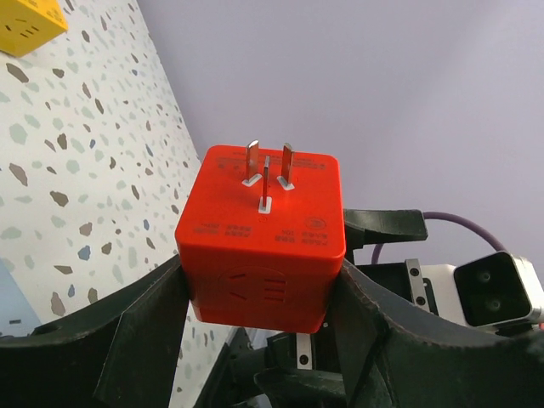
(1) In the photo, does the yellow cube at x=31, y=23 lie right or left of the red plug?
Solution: left
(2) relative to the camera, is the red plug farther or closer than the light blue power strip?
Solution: closer
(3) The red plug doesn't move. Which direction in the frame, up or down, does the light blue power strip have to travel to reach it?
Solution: up
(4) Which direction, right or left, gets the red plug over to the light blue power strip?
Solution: left
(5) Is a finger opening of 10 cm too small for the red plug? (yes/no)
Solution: no
